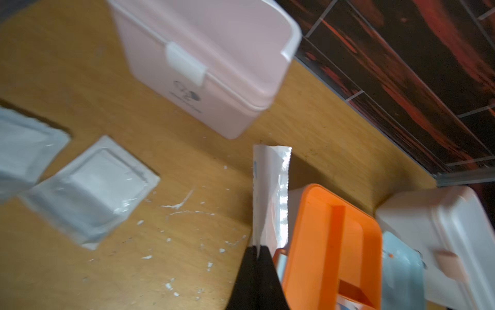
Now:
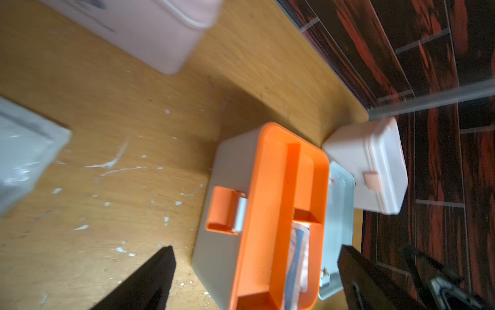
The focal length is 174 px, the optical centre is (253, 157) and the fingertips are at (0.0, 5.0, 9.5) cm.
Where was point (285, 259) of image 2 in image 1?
out of view
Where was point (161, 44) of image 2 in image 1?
[229, 120]
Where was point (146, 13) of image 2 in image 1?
[224, 102]
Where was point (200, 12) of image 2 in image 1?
[262, 101]
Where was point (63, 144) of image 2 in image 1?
[152, 186]
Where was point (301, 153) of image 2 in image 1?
[346, 217]
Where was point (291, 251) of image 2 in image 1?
out of view
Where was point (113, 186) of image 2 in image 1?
[175, 225]
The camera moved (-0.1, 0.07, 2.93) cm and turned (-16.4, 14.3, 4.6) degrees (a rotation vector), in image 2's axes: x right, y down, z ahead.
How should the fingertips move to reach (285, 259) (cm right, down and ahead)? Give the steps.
In image 1: out of view, so can't triangulate
Depth by eye ≈ 22.2 cm
Right of the camera ≈ 4.1 cm
Down from the camera ≈ 12.2 cm
From the fingertips = (right, down, depth) - fingertips = (4.1, 12.2, 22.2) - (0.0, 5.0, 9.5) = (4.1, 7.2, 12.7) cm
Is that point where the fingertips would close? no
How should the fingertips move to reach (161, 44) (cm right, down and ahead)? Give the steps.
In image 1: (229, 120)
Lens distortion: small, but non-square pixels can throw off triangulation
Depth by eye ≈ 19.9 cm
Right of the camera ≈ -10.6 cm
Down from the camera ≈ -12.1 cm
From the fingertips = (right, down, depth) - fingertips = (-10.6, -12.1, 19.9) - (0.0, 5.0, 9.5) = (-10.6, -17.1, 10.4) cm
Is that point where the fingertips would close? no
